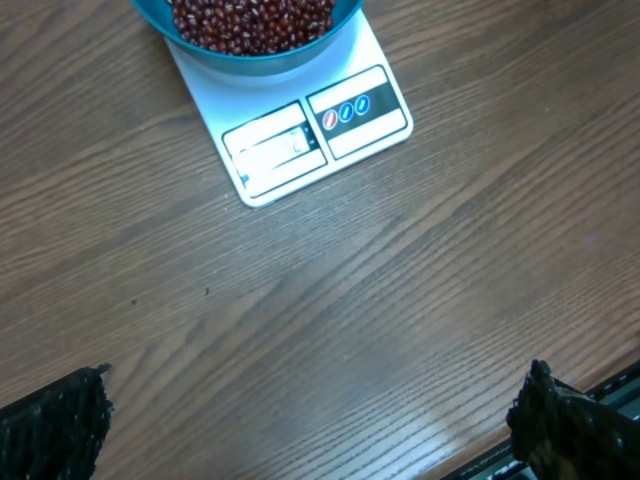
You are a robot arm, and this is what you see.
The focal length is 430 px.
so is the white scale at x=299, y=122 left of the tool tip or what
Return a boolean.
True
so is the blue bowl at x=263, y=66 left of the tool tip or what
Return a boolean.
True
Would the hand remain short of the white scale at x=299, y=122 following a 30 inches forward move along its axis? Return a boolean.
False
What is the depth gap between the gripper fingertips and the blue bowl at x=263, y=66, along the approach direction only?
Estimated 9.1 inches.
